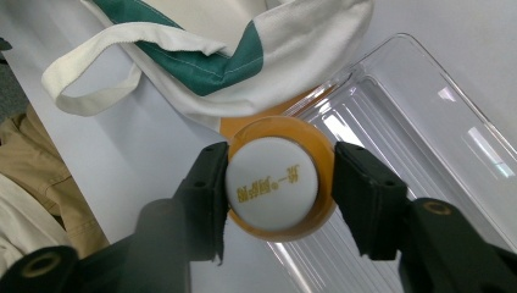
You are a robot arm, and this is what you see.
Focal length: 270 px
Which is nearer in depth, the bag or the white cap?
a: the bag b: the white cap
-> b
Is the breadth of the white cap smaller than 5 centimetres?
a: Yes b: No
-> a
